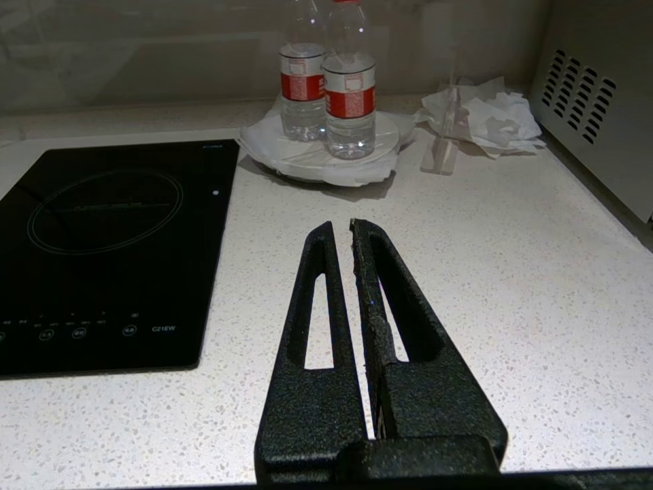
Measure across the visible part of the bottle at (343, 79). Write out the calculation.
Physical span ≈ 5.9 cm
Endpoints: (325, 79), (375, 79)
Span in the image = 375 − 325 = 50 px
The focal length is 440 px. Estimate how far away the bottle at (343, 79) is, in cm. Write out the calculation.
Distance from the camera = focal length × physical span ÷ span in the image = 440 × 5.9 ÷ 50 = 51.9 cm
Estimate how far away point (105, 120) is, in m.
0.728
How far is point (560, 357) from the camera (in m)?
0.373
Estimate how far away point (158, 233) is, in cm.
51.7
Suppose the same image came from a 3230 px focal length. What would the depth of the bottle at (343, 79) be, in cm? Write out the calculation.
Distance from the camera = focal length × physical span ÷ span in the image = 3230 × 5.9 ÷ 50 = 381.1 cm
